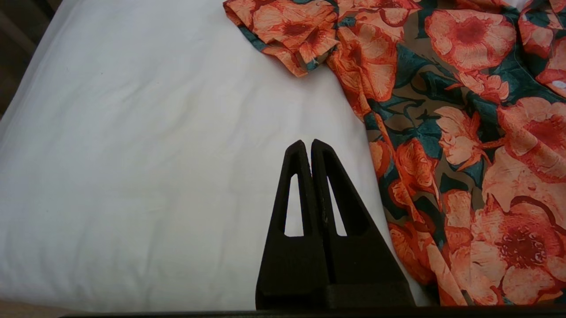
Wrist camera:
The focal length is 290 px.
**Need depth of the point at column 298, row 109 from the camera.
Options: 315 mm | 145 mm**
315 mm

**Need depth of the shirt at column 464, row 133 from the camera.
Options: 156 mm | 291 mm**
291 mm

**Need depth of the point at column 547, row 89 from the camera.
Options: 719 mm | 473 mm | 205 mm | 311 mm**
311 mm

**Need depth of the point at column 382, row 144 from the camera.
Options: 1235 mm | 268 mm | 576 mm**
268 mm

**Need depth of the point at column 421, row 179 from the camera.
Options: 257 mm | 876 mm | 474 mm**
257 mm

